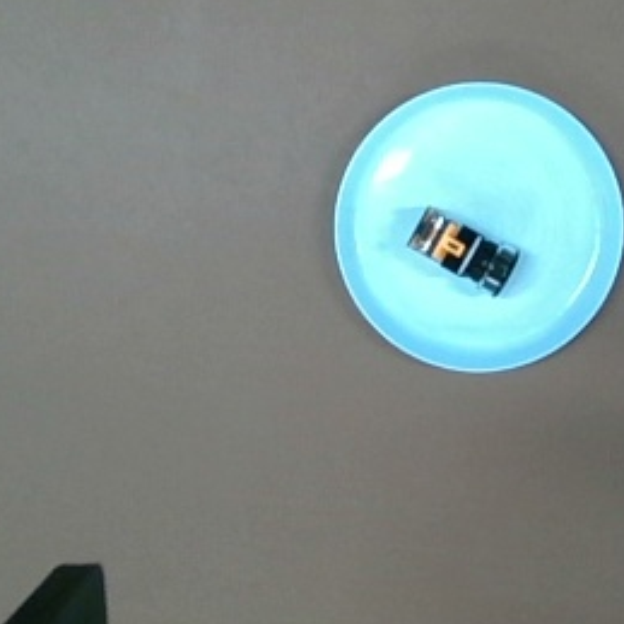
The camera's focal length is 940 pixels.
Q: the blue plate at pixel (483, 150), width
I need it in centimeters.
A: 18.6 cm
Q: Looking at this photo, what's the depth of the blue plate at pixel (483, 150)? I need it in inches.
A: 24.0 in
